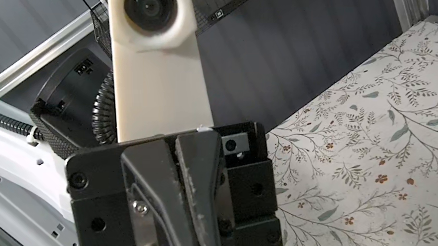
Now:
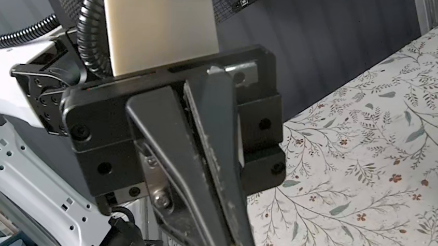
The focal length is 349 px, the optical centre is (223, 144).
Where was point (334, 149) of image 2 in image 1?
[320, 154]
